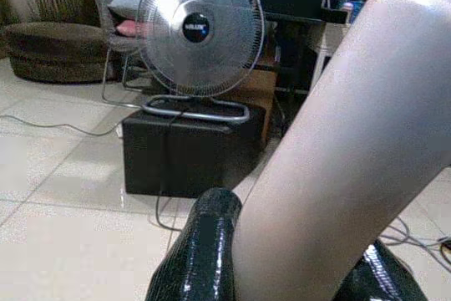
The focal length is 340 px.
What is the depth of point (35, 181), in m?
1.196
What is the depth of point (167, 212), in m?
1.139
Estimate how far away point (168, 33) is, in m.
1.064
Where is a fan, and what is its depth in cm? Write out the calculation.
Position in the image: (200, 26)
Endpoints: (140, 48), (260, 48)
Size in pixels = 260 - 140 = 120 px
True size ≈ 39.0 cm
Depth = focal length · true size / size in pixels = 340 · 39.0 / 120 = 110.5 cm
